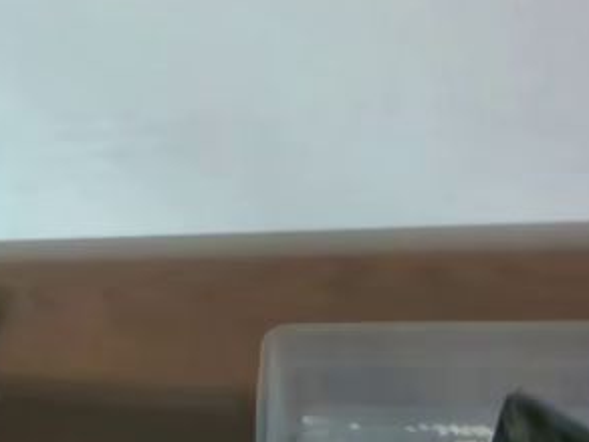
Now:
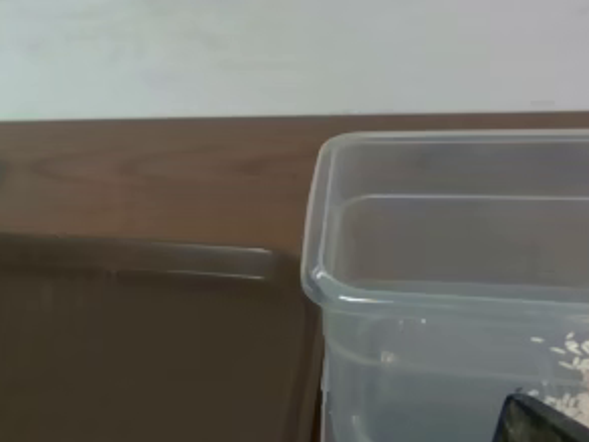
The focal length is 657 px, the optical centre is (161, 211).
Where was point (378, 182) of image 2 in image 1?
[305, 354]
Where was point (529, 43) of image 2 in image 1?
[415, 187]
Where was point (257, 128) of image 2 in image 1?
[213, 253]
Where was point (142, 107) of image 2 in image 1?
[118, 234]
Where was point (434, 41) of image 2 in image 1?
[345, 186]
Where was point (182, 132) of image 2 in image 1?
[153, 257]
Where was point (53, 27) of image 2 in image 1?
[40, 175]
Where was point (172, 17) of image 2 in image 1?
[139, 168]
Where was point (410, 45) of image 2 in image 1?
[327, 189]
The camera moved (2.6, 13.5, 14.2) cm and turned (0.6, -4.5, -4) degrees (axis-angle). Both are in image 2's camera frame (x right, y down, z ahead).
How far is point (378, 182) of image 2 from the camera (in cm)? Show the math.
In image 1: (305, 354)
Lens distortion: small
With the camera's turn undone = (305, 354) rotated by (-0.6, 4.5, 4) degrees = (350, 376)
Parallax in y = 376 - 182 = 194 px
Pixels from centre = 376 - 211 = 165 px
Depth = (focal length * move down - pixels from centre * move ahead) / parallax = (657 * 13.5 - 165 * 14.2) / 194 = (8869.5 - 2343) / 194 = 6526.5 / 194 = 33.6 cm
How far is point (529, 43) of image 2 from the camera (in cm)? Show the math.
In image 1: (415, 187)
Lens distortion: small
With the camera's turn undone = (415, 187) rotated by (-0.6, 4.5, 4) degrees = (477, 213)
Parallax in y = 213 - 43 = 170 px
Pixels from centre = 213 - 211 = 2 px
Depth = (focal length * move down - pixels from centre * move ahead) / parallax = (657 * 13.5 - 2 * 14.2) / 170 = (8869.5 - 28.4) / 170 = 8841.1 / 170 = 52.0 cm
